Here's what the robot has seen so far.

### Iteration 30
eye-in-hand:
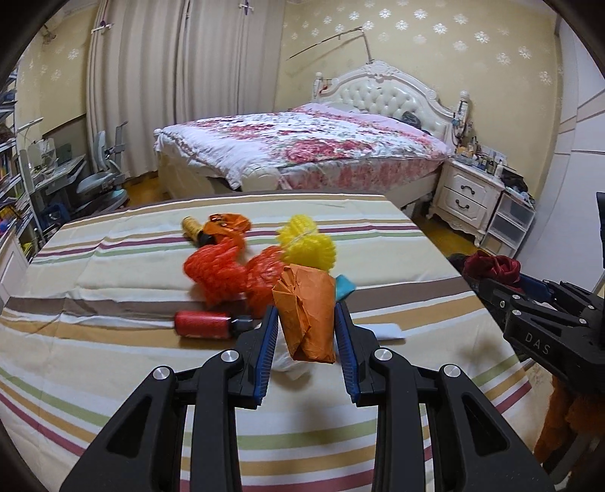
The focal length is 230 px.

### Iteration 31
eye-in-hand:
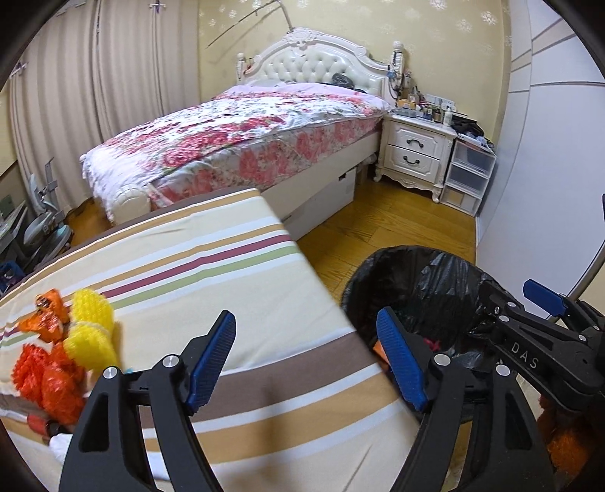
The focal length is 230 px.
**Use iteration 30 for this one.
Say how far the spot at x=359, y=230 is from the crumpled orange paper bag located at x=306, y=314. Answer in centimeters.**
25.1

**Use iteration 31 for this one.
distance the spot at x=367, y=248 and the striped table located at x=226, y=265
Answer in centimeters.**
102.1

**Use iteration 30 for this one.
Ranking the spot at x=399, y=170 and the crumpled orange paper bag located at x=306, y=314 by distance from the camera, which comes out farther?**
spot at x=399, y=170

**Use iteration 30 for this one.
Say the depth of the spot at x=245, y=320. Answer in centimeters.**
18.5

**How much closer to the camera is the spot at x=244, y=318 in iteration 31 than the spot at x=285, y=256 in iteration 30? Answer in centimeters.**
6.6

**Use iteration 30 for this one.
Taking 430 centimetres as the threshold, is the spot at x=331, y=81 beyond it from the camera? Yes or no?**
No

